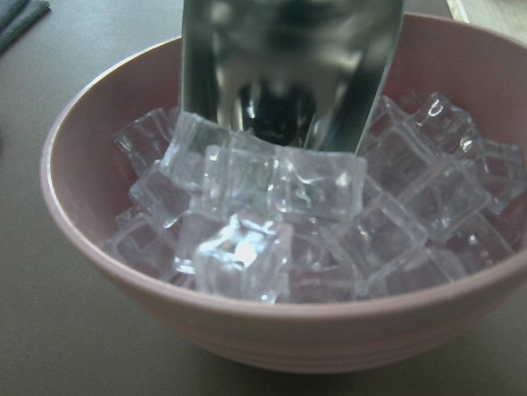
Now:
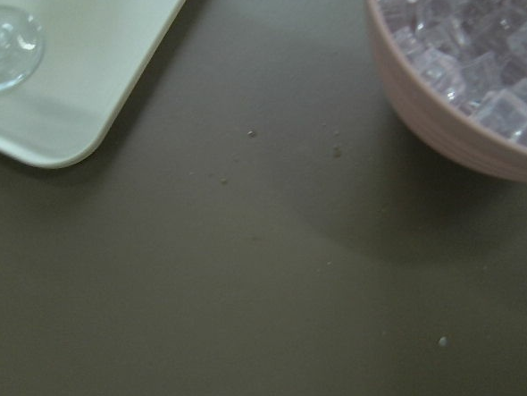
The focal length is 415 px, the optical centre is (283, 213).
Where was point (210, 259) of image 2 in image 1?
out of view
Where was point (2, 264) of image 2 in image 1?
out of view
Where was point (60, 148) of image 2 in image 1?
out of view
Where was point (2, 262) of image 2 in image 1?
out of view
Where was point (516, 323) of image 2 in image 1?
out of view
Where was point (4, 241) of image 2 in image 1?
out of view
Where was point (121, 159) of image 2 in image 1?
out of view
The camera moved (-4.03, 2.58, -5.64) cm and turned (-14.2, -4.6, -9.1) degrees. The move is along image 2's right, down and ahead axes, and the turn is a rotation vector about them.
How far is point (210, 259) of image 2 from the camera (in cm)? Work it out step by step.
Match in image 1: out of view, so can't triangulate
Depth ≈ 25.3 cm
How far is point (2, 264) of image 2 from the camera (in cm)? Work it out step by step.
Match in image 1: out of view, so can't triangulate
Depth ≈ 25.2 cm
